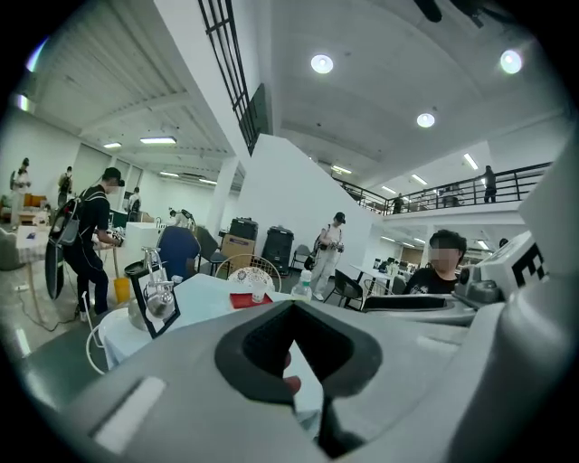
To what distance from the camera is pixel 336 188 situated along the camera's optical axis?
363.3cm

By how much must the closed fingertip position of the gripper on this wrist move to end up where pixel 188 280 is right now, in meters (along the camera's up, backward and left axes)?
(-0.200, -0.489, 0.546)

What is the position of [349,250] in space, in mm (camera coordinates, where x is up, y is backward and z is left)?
(-487, -3671, -1661)

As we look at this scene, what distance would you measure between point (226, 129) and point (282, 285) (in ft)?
9.757

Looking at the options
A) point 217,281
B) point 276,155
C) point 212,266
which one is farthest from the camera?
point 276,155

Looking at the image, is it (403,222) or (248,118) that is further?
(403,222)

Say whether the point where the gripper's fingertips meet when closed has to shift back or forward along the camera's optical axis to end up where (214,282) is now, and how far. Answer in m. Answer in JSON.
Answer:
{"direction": "forward", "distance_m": 0.573}

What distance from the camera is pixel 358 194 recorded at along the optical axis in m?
5.209

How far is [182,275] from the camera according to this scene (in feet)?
3.225

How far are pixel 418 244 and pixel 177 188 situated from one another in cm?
1106.2

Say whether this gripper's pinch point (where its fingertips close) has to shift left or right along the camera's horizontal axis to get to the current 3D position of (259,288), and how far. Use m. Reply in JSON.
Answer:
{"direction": "left", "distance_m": 0.162}

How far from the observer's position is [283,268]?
2.881 meters

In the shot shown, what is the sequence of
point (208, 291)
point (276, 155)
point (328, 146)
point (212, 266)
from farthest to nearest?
point (328, 146)
point (276, 155)
point (212, 266)
point (208, 291)

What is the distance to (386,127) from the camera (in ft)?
11.756

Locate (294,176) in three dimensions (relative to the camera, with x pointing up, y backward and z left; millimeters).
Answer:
(1514, -3515, -95)

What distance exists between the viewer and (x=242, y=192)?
11.094ft

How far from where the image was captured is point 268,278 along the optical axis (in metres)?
1.166

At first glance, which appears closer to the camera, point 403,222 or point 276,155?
point 276,155

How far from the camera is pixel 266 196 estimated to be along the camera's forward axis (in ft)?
11.269

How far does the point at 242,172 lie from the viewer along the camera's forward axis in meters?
3.494

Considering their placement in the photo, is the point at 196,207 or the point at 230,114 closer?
the point at 230,114

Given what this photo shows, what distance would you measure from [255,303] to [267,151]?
391.9 cm

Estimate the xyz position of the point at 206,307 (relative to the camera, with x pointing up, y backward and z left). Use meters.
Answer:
(-0.306, -0.462, 0.342)

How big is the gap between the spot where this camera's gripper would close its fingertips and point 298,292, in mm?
423

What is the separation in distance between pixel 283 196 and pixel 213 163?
8.452 feet

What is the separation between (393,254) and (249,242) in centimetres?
704.3

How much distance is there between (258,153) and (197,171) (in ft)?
8.866
